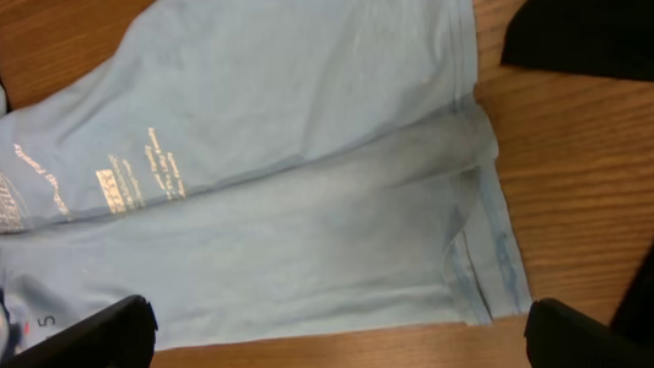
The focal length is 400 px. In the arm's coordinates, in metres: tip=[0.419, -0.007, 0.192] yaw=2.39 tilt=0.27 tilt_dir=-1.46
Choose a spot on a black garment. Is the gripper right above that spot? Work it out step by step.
Black garment: pixel (628, 19)
Where the gripper would land: (398, 153)
Offset right in the image ≈ 0.128 m
Offset up in the image ≈ 0.087 m
Image right, in the arm's axes = (cos(yaw), sin(yaw)) = (cos(2.39), sin(2.39)) = (-0.731, 0.683)
Image up, in the arm's axes = (-sin(yaw), cos(yaw)) = (-0.683, -0.731)
Move = offset right × image right + offset up × image up = 0.128 × (-0.731, 0.683) + 0.087 × (-0.683, -0.731) = (-0.153, 0.024) m
Target = tip + move = (0.419, -0.007) + (-0.153, 0.024) = (0.266, 0.017) m
Distance to move = √((-0.153)² + 0.024²) = 0.155 m
Lined up (within 0.02 m)? 0.155 ≥ 0.02, so no
